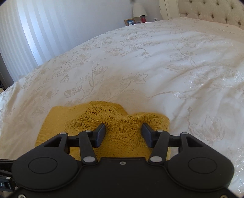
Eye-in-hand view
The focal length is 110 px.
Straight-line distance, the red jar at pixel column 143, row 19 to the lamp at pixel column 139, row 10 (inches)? My estimate is 11.1 in.
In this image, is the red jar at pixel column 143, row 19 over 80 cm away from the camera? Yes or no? Yes.
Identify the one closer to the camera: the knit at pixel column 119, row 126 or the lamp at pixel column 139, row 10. The knit is closer.
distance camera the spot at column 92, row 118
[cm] The camera is 14.1 cm from the spot at column 92, row 118.
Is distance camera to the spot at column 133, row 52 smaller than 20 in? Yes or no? Yes.
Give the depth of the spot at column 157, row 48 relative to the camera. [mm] 351 mm or so.
